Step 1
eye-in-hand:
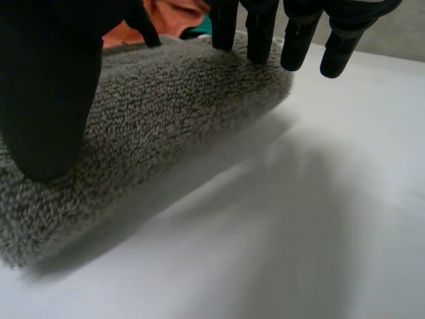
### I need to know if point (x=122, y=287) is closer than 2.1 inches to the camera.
no

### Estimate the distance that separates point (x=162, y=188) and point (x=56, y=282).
Just about 2.8 inches.

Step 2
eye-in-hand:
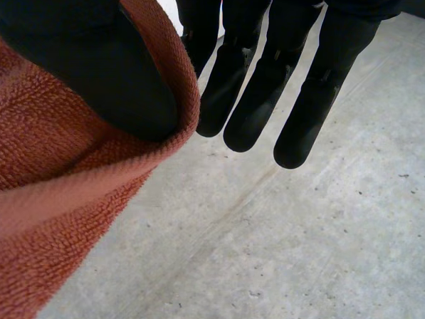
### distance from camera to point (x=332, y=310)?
The camera is 24.3 inches from point (x=332, y=310).

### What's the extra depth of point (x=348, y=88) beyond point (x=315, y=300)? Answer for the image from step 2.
Just about 13.1 inches.

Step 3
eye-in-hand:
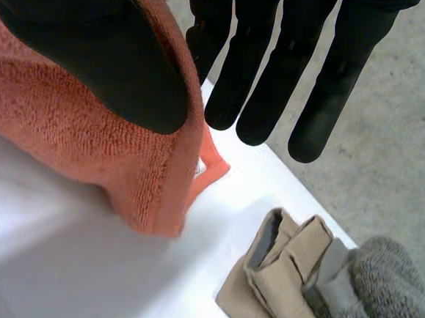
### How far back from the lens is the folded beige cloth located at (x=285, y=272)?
Depth: 8.4 inches.

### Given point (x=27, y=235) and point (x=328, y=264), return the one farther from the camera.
It's point (x=328, y=264).

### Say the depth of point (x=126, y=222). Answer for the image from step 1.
5.6 inches.

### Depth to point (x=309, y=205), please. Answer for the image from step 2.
29.7 inches from the camera.

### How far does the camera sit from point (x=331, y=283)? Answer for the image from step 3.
It's roughly 7.9 inches from the lens.

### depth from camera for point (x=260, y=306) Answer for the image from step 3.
Somewhere near 8.7 inches.

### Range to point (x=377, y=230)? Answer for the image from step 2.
27.6 inches, roughly.

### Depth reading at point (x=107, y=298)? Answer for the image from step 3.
Somewhere near 6.9 inches.

